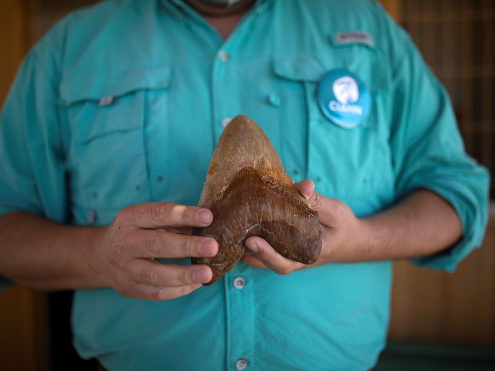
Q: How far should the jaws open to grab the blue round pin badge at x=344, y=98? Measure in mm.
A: approximately 67 mm
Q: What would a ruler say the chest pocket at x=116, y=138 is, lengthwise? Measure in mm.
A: approximately 167 mm
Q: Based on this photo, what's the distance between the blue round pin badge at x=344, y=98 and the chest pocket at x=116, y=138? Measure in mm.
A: approximately 251 mm
